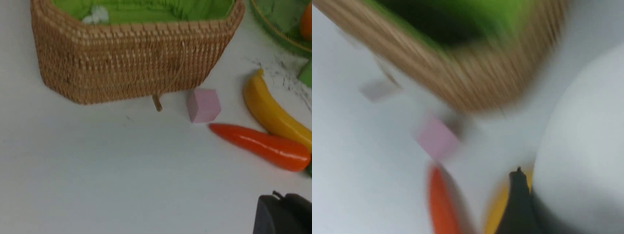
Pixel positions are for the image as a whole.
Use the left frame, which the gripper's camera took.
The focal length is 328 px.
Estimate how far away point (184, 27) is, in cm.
39.0
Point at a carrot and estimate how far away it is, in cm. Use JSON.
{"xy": [261, 146], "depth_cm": 46.8}
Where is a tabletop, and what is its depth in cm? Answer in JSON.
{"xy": [61, 189], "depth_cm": 40.2}
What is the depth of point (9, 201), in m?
0.38
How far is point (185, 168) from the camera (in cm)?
45.8
